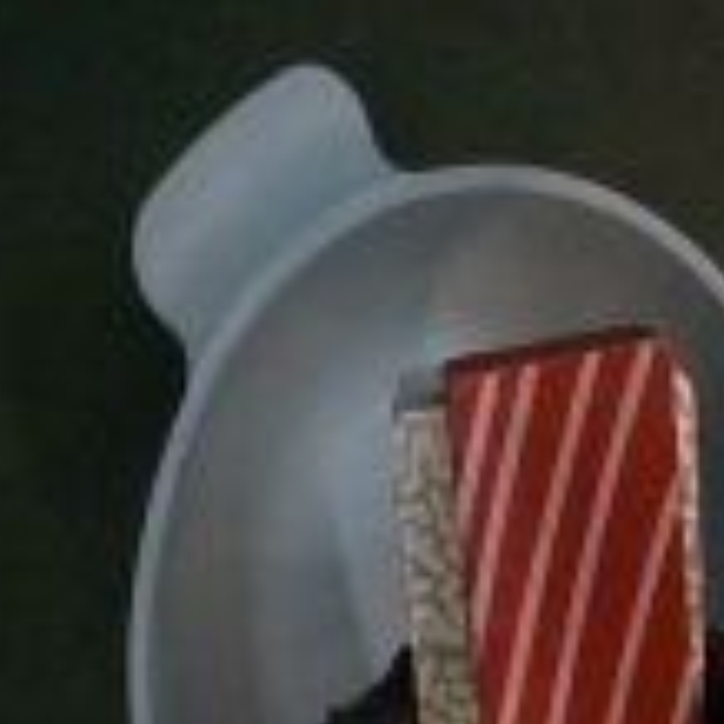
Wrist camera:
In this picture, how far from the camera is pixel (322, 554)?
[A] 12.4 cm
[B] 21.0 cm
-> B
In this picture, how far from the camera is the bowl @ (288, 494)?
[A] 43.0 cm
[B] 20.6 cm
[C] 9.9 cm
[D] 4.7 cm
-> B
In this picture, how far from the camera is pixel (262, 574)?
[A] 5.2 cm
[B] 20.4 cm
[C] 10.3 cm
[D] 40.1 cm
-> B
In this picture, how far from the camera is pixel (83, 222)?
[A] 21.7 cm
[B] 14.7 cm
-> A
